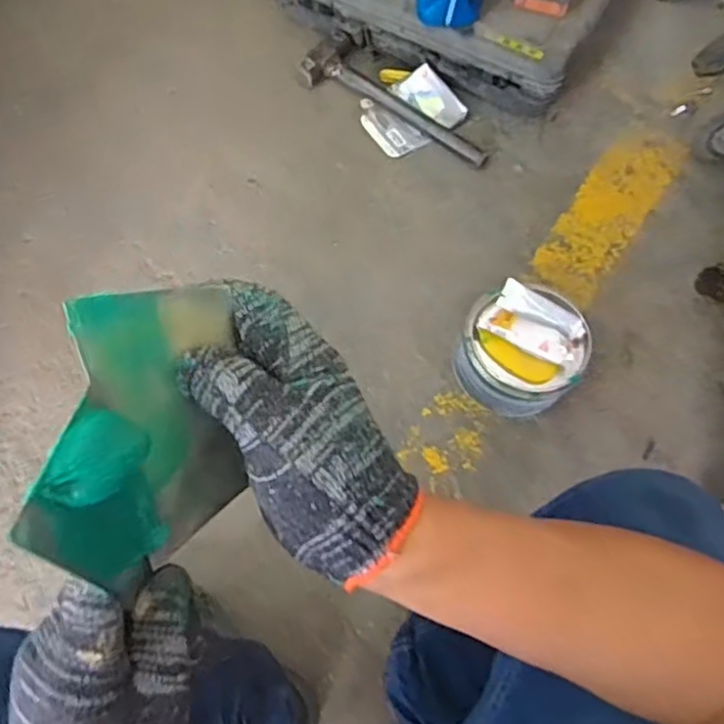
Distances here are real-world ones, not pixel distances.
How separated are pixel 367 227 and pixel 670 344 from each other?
44.8 cm

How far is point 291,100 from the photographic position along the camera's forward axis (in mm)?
1059

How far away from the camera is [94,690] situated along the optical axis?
25.5 cm

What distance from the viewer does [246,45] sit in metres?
1.087

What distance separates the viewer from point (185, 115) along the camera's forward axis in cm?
103.1

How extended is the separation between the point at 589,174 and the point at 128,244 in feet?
2.346

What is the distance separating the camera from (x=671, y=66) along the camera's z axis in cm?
113.8

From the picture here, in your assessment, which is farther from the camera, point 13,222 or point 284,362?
point 13,222

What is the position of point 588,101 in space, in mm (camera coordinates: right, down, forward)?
(356, -421, 1100)

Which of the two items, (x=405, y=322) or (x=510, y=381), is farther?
(x=405, y=322)

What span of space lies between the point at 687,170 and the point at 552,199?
19.0cm

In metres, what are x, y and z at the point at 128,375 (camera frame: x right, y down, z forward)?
(-0.096, 0.005, 0.259)

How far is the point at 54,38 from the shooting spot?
1044mm

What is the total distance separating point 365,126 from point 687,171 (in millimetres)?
481

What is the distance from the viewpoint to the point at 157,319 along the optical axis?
266mm

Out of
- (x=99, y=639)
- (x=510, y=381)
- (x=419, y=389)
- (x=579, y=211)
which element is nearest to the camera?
(x=99, y=639)

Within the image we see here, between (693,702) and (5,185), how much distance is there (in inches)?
41.40

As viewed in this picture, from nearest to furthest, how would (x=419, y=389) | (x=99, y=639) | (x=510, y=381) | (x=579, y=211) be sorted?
1. (x=99, y=639)
2. (x=510, y=381)
3. (x=419, y=389)
4. (x=579, y=211)

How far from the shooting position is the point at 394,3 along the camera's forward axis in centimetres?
99.5

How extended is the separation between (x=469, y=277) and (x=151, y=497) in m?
0.765

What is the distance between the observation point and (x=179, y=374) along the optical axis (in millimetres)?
277

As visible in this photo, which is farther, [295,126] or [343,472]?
[295,126]

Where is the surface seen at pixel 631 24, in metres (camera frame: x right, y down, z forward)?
(0.466, -0.599, 1.210)
